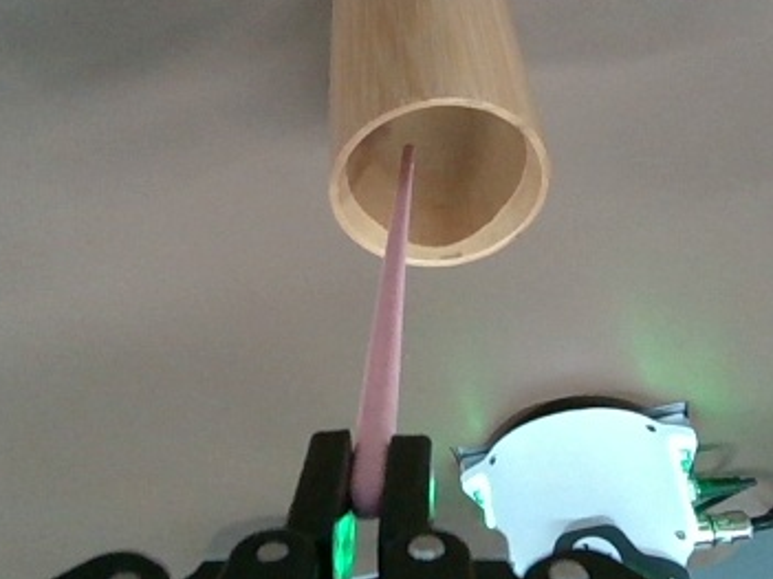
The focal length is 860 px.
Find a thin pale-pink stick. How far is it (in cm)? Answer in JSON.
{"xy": [375, 425], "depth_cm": 16.4}
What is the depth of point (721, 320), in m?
0.59
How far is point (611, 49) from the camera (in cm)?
42.7
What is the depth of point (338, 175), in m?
0.30
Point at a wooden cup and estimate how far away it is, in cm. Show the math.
Location: (426, 56)
Endpoints: (331, 95), (529, 95)
Size in the image = 529 − 331 = 198 px
Physical size ≈ 7.4 cm
Distance from the camera = focal length × physical size ÷ size in the image = 860 × 7.4 ÷ 198 = 32.1 cm
